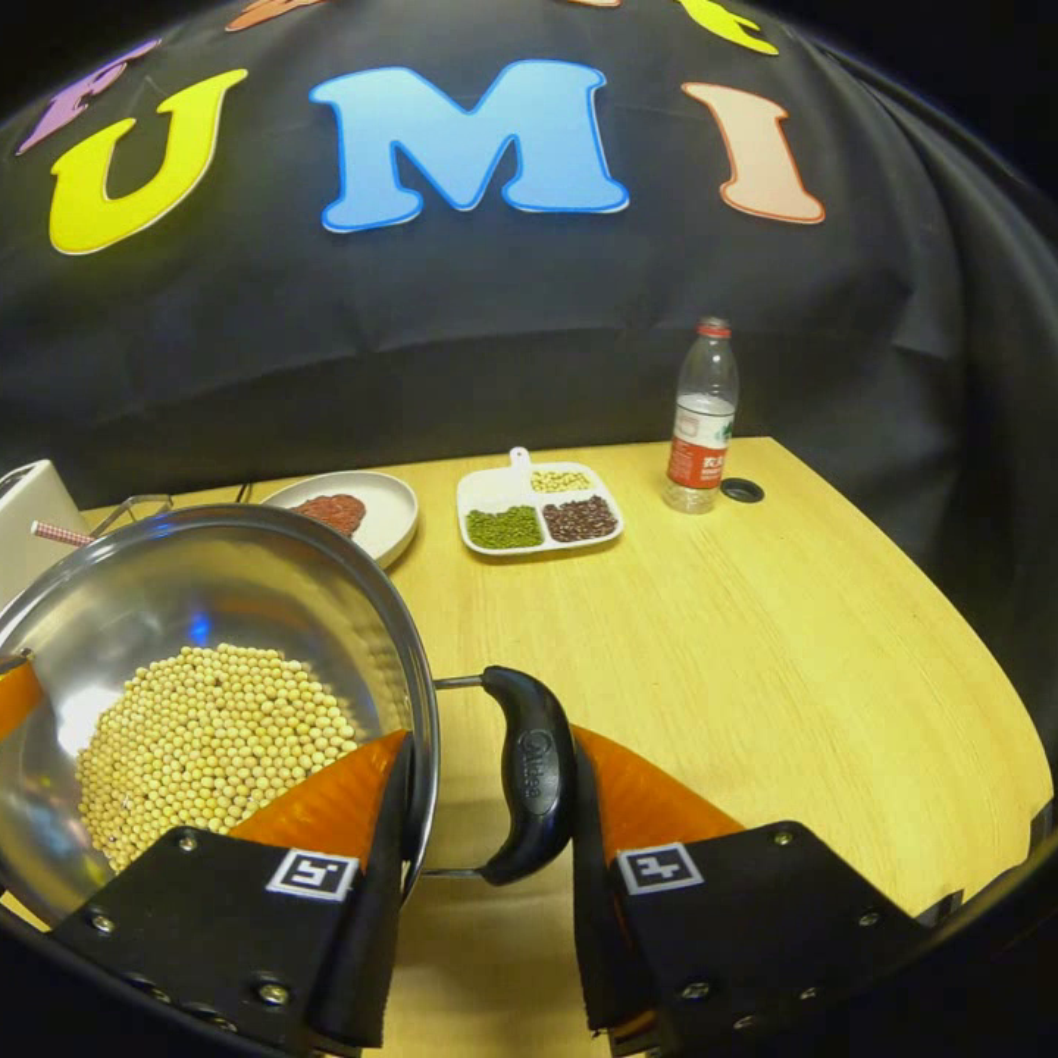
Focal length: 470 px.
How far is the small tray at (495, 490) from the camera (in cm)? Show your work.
Physical span ≈ 16.5 cm
Edges: (457, 508), (609, 491)
Span in pixels = √((609 − 457)² + (508 − 491)²) = 153 px
Depth = focal length × physical span ÷ span in pixels = 470 × 16.5 ÷ 153 = 50.7 cm
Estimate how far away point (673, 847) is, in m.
0.065
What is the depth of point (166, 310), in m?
0.455
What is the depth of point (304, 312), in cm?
47.9
